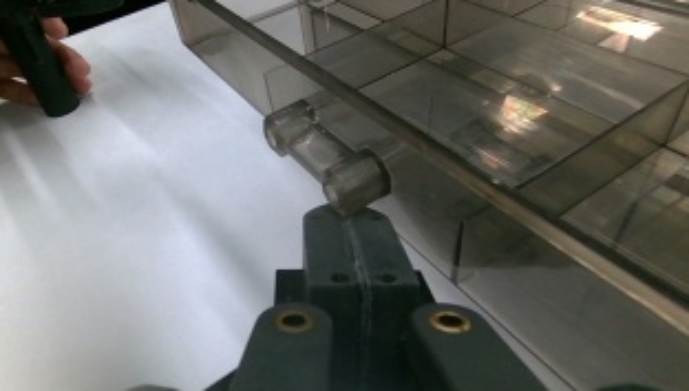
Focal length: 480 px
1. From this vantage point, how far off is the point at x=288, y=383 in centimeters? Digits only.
5.6
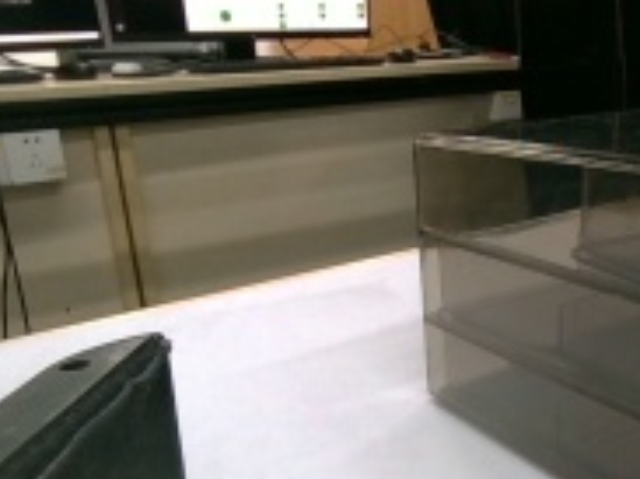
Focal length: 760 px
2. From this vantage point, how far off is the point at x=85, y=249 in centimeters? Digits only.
115.6
